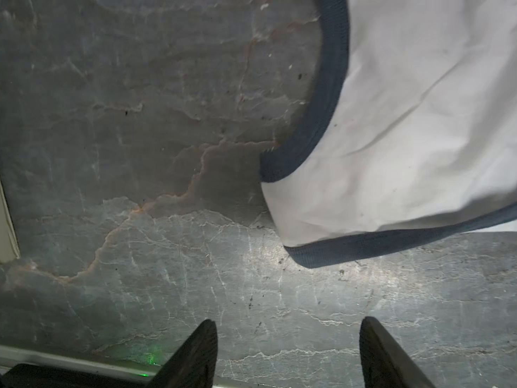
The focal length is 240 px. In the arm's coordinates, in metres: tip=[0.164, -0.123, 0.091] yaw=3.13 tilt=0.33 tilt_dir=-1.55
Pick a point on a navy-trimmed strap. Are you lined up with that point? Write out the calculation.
Navy-trimmed strap: at (464, 128)
Spot straight below the gripper: (287, 260)
Gap right in the picture ≈ 0.118 m
Gap up in the picture ≈ 0.087 m
Picture right, in the arm's axes = (cos(yaw), sin(yaw)) = (cos(3.13), sin(3.13)) = (-1.000, 0.012)
Picture up, in the arm's axes = (-sin(yaw), cos(yaw)) = (-0.012, -1.000)
Move = gap right × picture right + gap up × picture up = 0.118 × (-1.000, 0.012) + 0.087 × (-0.012, -1.000) = (-0.119, -0.086) m
Target = tip + move = (0.164, -0.123) + (-0.119, -0.086) = (0.045, -0.209) m
Length of the move = √((-0.119)² + (-0.086)²) = 0.147 m
Lined up (within 0.02 m)? 0.147 ≥ 0.02, so no
